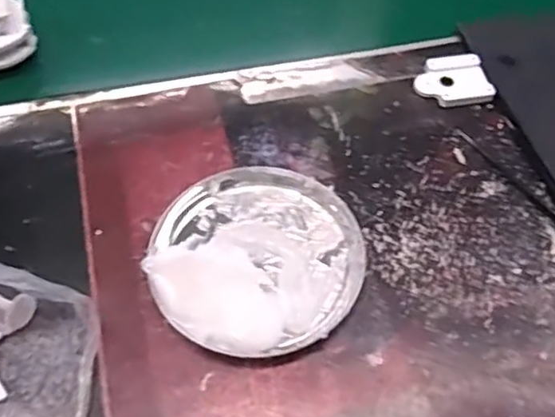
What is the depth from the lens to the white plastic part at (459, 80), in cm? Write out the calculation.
Edge pixels: (413, 87), (486, 77)
Real span parallel to the image plane ≈ 5.7 cm
Span in the image = sqrt((486 - 413)^2 + (87 - 77)^2) = 74 px
Focal length ≈ 630 px
Distance from the camera = focal length * real span / span in the image = 630 * 5.7 / 74 = 48.5 cm
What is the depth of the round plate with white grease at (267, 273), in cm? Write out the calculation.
Edge pixels: (141, 262), (366, 262)
Real span parallel to the image plane ≈ 13.7 cm
Span in the image = 366 - 141 = 225 px
Distance from the camera = focal length * real span / span in the image = 630 * 13.7 / 225 = 38.4 cm
